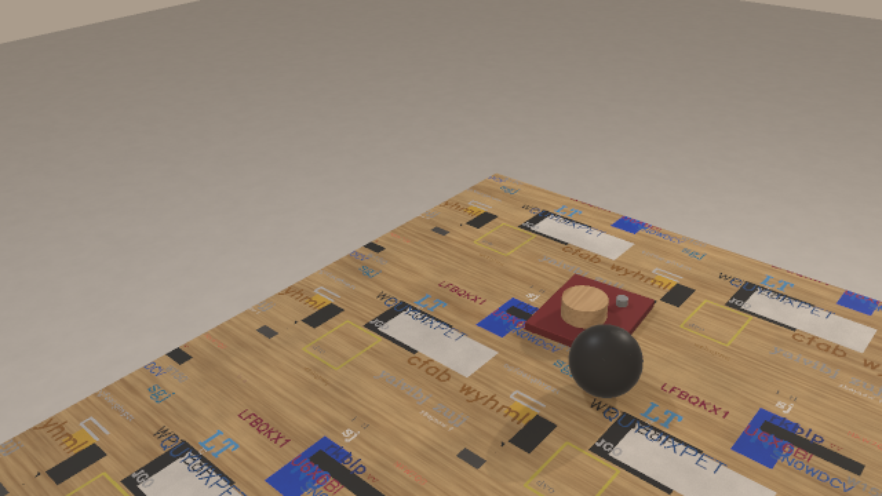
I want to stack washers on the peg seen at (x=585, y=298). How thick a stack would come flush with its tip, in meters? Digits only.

0.02

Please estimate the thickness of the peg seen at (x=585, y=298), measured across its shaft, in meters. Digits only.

0.04

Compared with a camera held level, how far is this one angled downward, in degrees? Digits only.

31

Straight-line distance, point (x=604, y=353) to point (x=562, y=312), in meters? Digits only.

0.11

